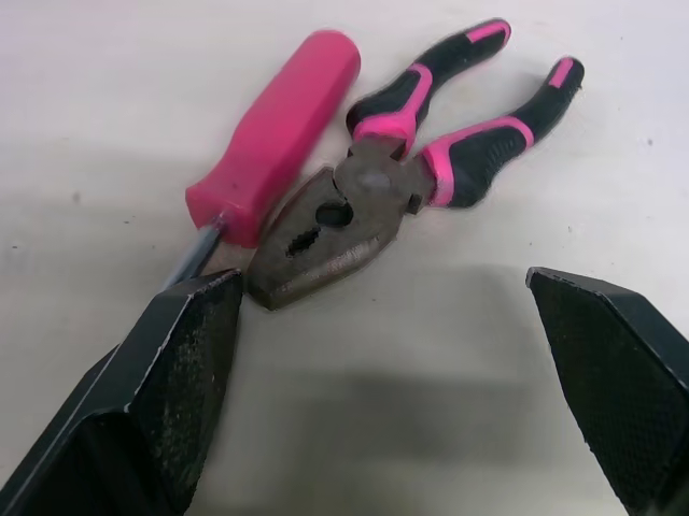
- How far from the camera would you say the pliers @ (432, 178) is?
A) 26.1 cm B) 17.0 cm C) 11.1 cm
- C
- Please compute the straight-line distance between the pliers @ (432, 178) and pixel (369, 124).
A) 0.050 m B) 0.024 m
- B
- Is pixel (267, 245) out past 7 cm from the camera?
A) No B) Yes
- B
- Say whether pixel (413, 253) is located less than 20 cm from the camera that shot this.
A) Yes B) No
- A
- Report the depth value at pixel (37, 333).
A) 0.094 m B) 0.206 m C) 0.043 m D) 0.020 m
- A
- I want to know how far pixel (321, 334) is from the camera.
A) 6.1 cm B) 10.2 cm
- B
